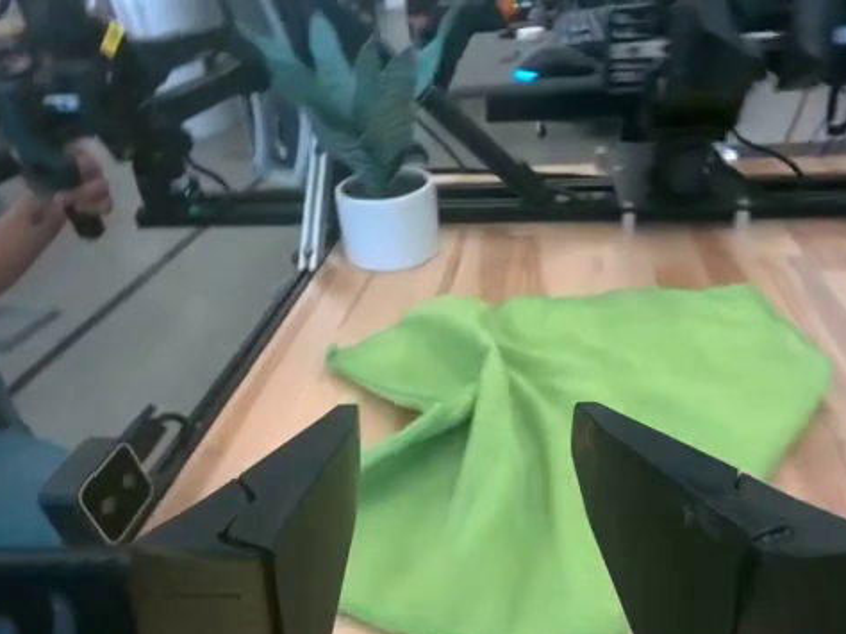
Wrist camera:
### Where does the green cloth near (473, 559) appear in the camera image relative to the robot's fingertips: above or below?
below

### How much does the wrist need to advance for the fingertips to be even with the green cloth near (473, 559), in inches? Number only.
5.4

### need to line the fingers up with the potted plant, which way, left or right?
left

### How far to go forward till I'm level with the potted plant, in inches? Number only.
17.1

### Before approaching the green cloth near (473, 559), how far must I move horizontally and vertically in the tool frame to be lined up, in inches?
right 0.8, down 6.2

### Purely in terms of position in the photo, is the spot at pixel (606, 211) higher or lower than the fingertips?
higher

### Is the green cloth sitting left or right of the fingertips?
right

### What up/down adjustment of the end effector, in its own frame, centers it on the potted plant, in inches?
up 2.6

